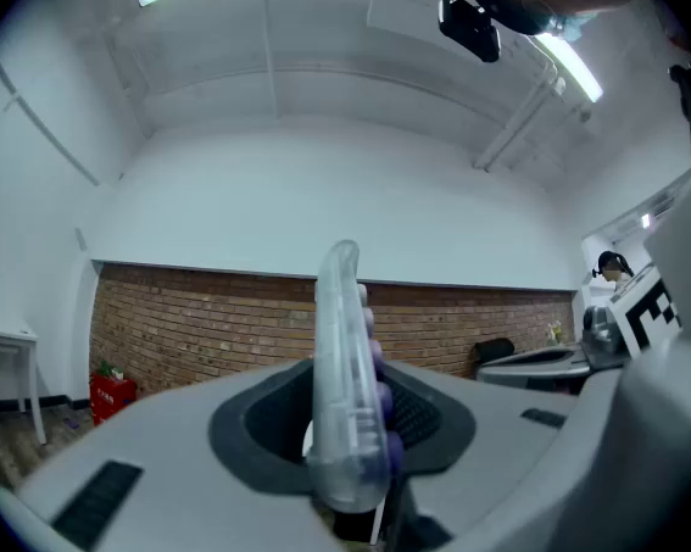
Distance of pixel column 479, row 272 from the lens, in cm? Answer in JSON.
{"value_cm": 122.3}
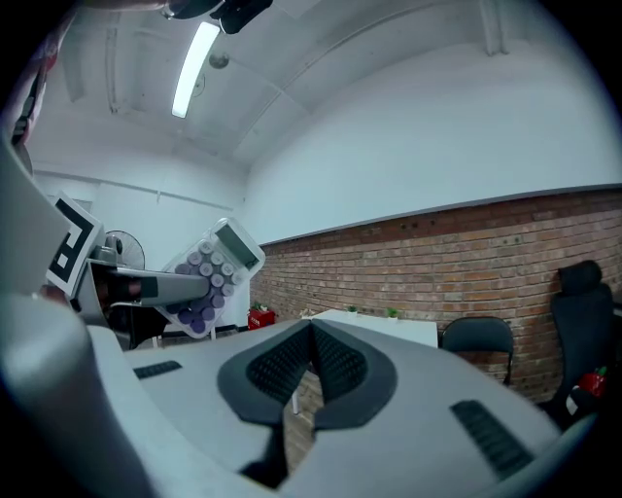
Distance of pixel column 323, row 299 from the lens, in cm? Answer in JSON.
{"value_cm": 127.2}
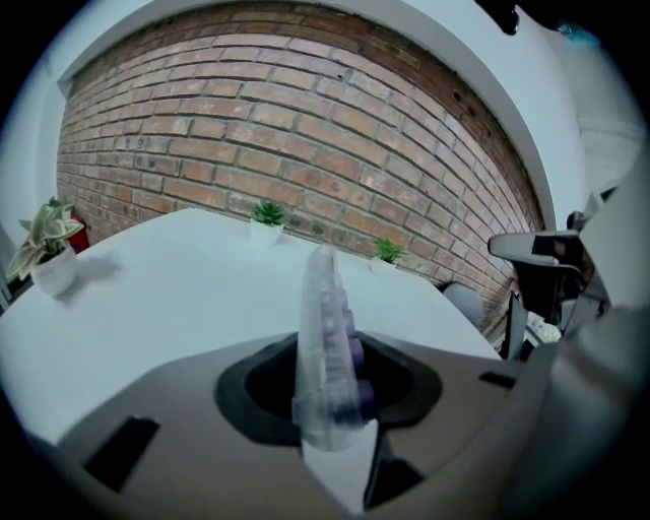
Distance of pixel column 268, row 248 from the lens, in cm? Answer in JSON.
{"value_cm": 29.9}
